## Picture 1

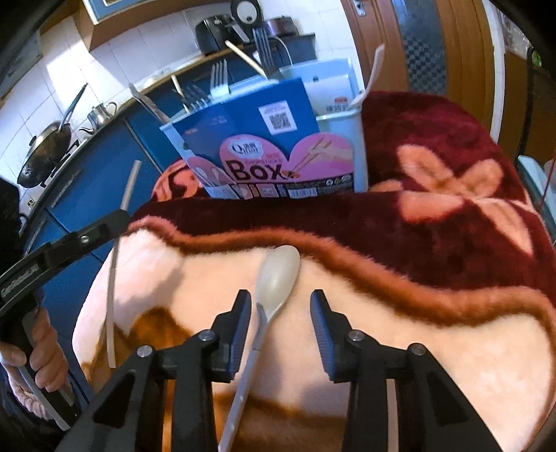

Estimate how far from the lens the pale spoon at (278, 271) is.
14.3 centimeters
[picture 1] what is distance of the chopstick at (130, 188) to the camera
13.3 centimeters
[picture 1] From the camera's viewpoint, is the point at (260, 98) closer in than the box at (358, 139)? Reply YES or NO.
YES
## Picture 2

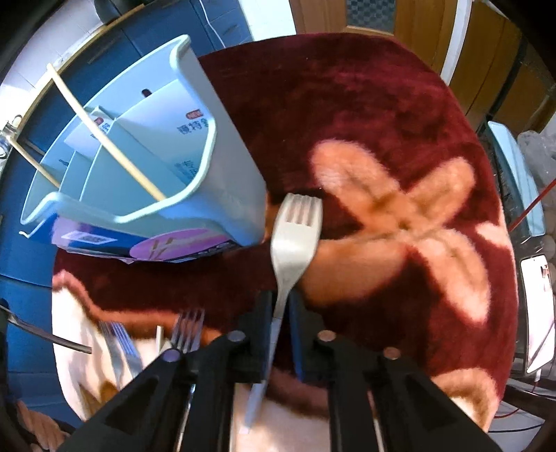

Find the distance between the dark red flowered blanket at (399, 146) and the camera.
13.2 centimeters
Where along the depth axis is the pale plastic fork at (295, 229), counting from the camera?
12.7 centimeters
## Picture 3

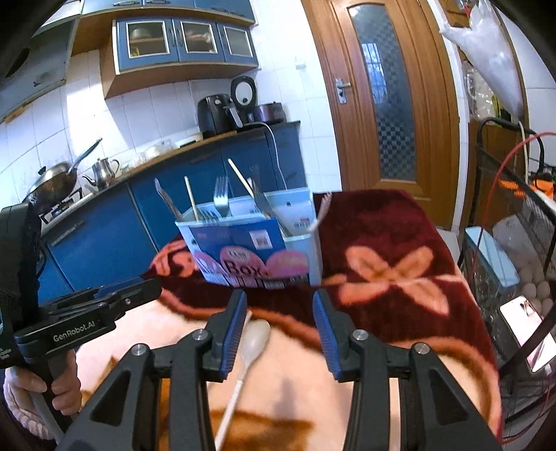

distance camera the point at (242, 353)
20.3 centimeters
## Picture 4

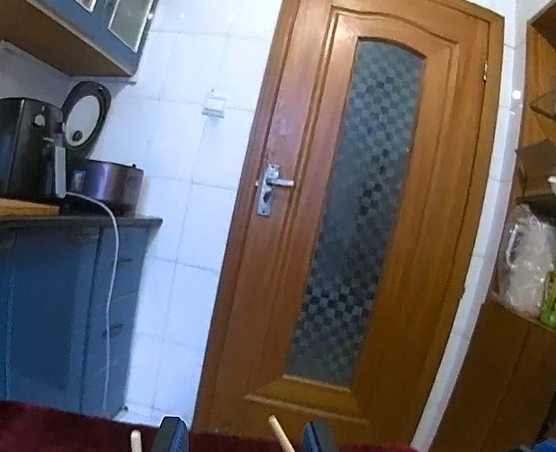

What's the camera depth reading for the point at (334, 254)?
144.5 centimeters
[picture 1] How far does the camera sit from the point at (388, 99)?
28.8 centimeters
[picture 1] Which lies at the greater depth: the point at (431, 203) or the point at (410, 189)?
the point at (410, 189)
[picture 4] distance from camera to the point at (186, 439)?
10.8 centimeters
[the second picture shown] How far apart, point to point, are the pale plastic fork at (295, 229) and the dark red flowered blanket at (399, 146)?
10.5 centimeters
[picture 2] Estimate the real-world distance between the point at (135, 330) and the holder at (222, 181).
14.7 centimeters
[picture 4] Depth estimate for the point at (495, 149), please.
141.9 centimeters
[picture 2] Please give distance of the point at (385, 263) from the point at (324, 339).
6.4 centimeters
